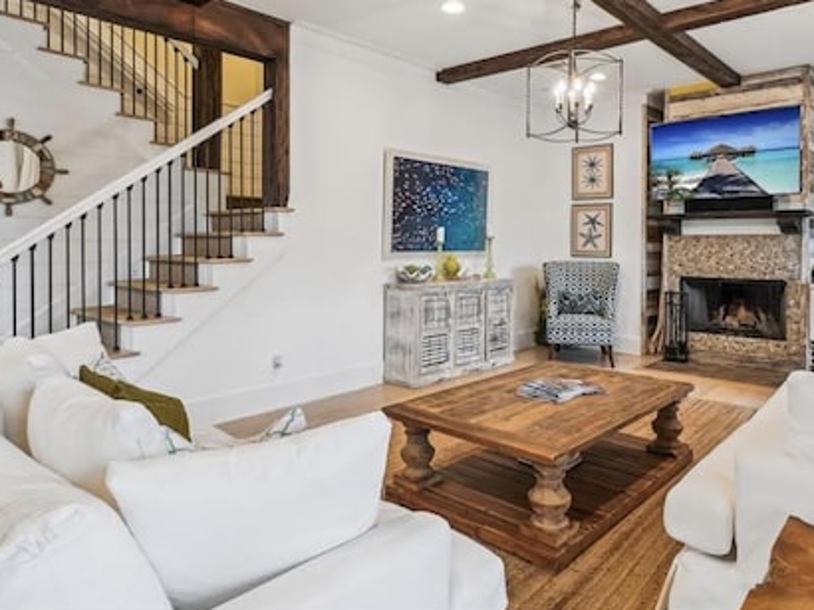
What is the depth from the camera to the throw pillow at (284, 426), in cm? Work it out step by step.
Edges: (254, 438), (306, 419)
Physical size across the view ≈ 13.9 cm
Apparent size = sqrt((306 - 254)^2 + (438 - 419)^2) = 55 px
Focal length ≈ 600 px
Depth = focal length * physical size / apparent size = 600 * 13.9 / 55 = 151.6 cm
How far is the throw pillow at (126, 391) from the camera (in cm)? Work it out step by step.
Edges: (80, 367), (190, 428)
Physical size across the view ≈ 37.4 cm
Apparent size = sqrt((190 - 80)^2 + (428 - 367)^2) = 126 px
Depth = focal length * physical size / apparent size = 600 * 37.4 / 126 = 178.1 cm
